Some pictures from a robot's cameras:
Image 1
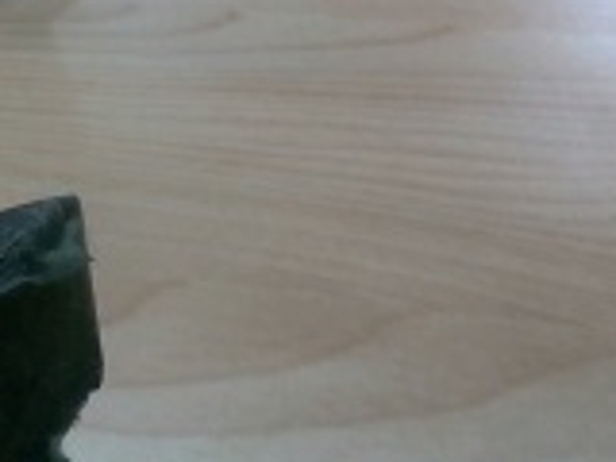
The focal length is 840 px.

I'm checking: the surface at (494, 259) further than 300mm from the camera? no
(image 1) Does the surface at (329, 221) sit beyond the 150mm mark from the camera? yes
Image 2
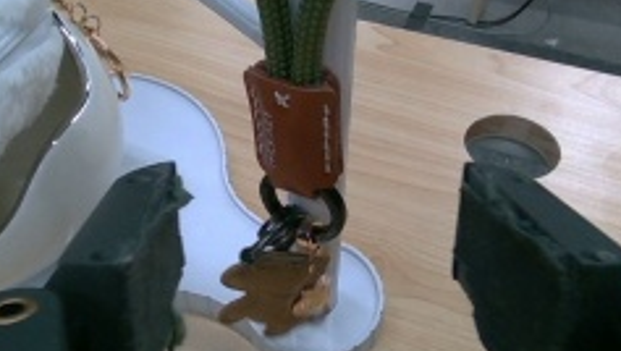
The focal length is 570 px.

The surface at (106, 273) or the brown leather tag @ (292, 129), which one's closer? That's the surface at (106, 273).
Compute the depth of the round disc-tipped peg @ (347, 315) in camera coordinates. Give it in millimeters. Roughly 233mm from the viewpoint.
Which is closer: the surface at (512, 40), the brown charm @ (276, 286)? Closer: the brown charm @ (276, 286)
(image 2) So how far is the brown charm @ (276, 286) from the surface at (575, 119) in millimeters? I get 224mm.
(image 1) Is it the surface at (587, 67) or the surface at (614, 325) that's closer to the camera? the surface at (614, 325)
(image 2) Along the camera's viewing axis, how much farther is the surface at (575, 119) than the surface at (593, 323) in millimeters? My estimate is 260mm.
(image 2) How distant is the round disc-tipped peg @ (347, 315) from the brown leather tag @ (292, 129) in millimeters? ~117mm
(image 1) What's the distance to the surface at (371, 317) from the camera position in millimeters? 181mm, roughly.
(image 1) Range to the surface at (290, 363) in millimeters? 177mm from the camera.
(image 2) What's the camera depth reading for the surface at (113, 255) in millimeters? Approximately 68mm.
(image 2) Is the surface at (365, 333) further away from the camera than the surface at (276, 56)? yes
